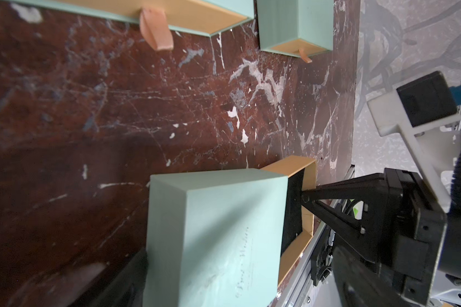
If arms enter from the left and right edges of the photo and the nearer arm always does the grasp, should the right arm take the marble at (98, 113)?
no

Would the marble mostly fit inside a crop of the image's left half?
yes

